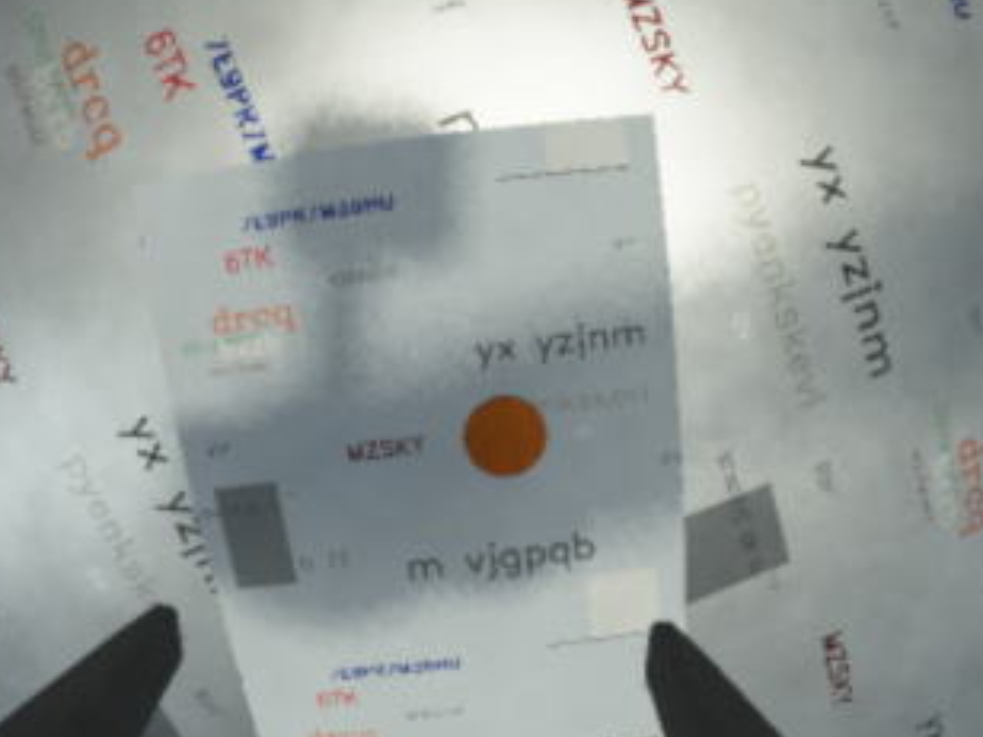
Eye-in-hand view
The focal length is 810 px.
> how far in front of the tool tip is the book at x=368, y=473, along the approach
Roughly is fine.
The book at x=368, y=473 lies ahead of the gripper tips, along the gripper axis, by 9cm.
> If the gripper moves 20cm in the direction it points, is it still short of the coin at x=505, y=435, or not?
no
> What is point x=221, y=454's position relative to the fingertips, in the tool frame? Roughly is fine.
Seen from the gripper's frame, the fingertips reach point x=221, y=454 by moving 7cm to the left, 1cm up and 9cm forward.
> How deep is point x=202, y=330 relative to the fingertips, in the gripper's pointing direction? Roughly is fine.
The gripper's remaining advance to be level with point x=202, y=330 is 9cm.
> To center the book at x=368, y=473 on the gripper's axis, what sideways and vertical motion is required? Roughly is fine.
The end effector points straight at the book at x=368, y=473 after shifting 2cm to the left and 1cm up.
